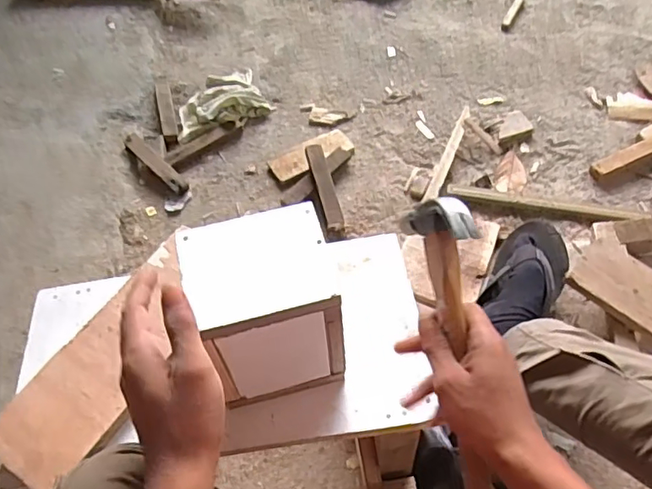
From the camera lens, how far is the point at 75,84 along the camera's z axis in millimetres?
1227

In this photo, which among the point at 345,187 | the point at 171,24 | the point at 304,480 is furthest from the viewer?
the point at 171,24

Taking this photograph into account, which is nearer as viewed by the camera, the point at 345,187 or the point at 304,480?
the point at 304,480

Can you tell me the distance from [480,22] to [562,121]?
1.210ft

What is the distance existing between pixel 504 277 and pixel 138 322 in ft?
1.91

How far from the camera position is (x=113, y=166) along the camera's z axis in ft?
3.48

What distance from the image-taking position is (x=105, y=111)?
1.17 metres

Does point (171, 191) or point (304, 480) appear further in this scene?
point (171, 191)

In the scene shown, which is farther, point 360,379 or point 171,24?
point 171,24

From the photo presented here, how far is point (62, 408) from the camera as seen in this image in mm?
524

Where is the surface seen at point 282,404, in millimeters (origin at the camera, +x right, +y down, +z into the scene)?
(-43, 157, 531)

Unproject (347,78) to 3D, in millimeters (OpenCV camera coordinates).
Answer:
(48, -375, 1215)

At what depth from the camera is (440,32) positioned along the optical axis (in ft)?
4.26

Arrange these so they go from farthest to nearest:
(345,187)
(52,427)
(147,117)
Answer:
(147,117) > (345,187) > (52,427)

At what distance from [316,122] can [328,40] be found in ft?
0.94

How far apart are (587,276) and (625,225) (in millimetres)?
145

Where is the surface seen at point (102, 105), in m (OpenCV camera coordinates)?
(-0.486, -0.302, 1.176)

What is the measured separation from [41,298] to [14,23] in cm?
109.2

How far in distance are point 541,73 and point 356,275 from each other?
2.717ft

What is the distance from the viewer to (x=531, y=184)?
3.335 ft

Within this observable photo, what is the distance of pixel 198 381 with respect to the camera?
1.139 feet

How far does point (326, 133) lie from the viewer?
1109mm

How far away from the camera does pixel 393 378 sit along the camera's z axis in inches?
21.11
